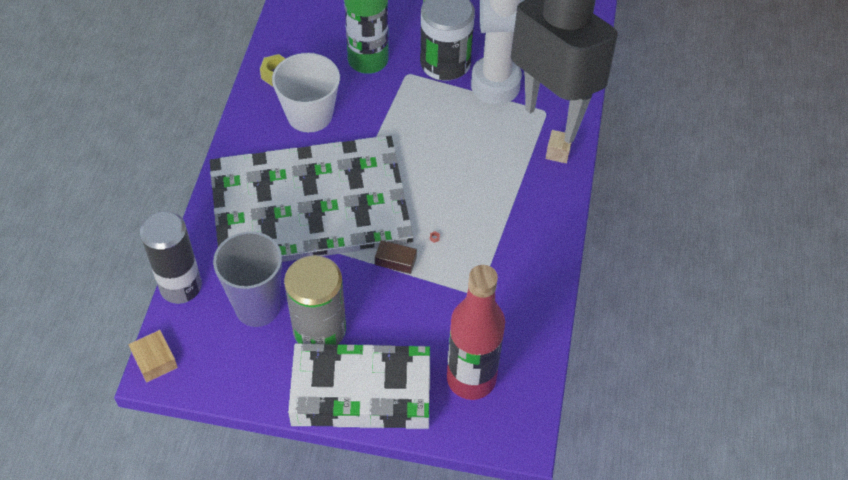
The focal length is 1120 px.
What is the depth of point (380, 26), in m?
1.549
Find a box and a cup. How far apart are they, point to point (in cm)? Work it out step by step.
Box: at (360, 386), depth ≈ 129.9 cm
Cup: at (250, 269), depth ≈ 137.8 cm
Difference in the image plane ≈ 19.4 cm
Depth difference = 137.8 - 129.9 = 7.9 cm
Straight-line distance = √(difference in the image plane² + depth difference²) = √(19.4² + 7.9²) = 20.9 cm
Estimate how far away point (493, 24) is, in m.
1.464
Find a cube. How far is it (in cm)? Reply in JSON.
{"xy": [558, 147], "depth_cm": 151.2}
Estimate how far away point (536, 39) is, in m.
1.028
